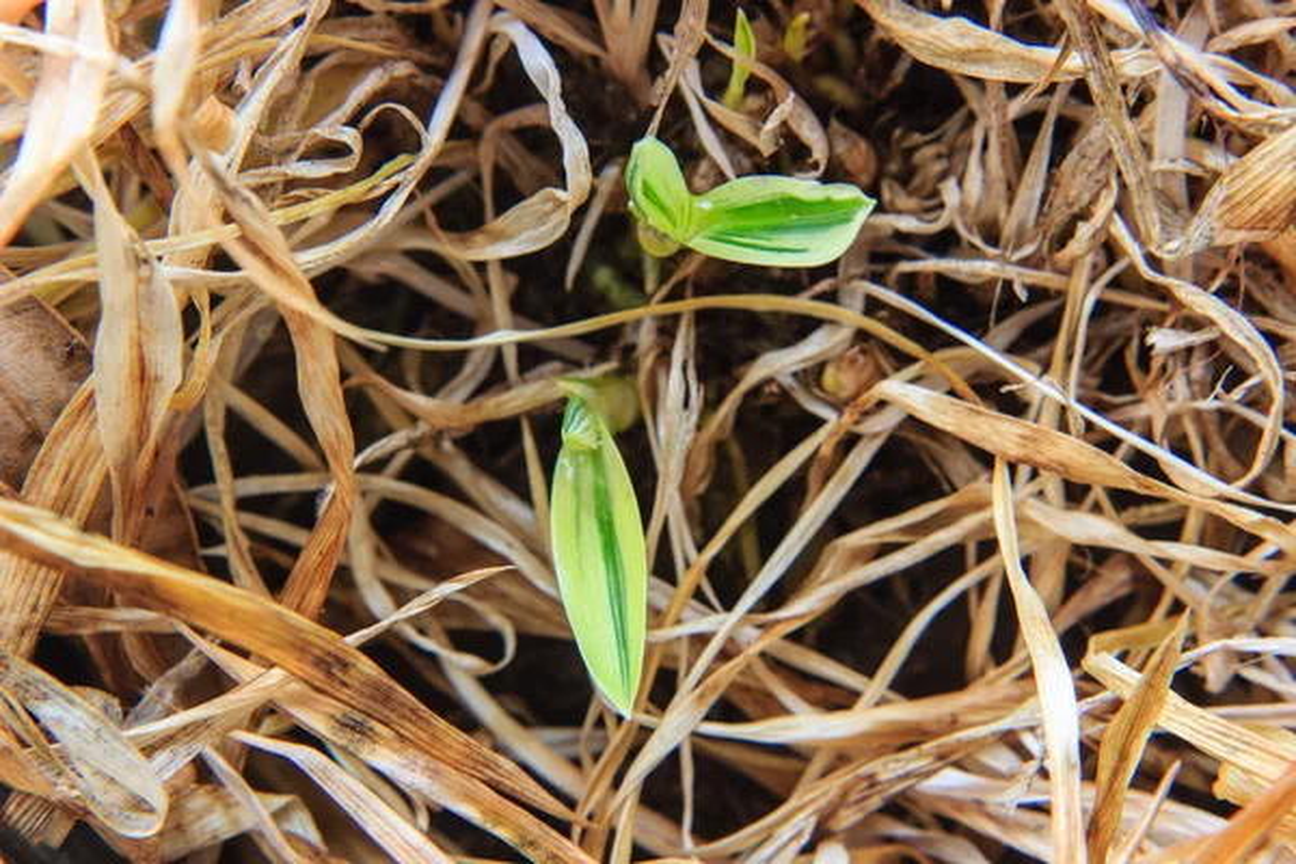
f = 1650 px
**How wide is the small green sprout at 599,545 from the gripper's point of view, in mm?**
11

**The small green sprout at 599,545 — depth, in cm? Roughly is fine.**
20

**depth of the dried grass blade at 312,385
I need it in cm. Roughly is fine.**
19

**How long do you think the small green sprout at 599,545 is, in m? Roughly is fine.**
0.04

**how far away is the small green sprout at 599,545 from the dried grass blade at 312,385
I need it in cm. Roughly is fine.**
4

